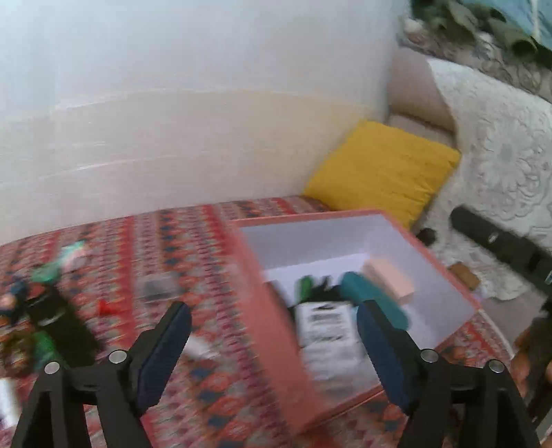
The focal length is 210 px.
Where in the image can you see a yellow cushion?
(383, 169)

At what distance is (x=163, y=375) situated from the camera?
0.226 ft

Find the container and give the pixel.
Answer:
(445,265)

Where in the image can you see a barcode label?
(324, 324)

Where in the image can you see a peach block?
(390, 275)

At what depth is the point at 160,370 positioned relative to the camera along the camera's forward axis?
68mm

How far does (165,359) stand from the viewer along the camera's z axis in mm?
74
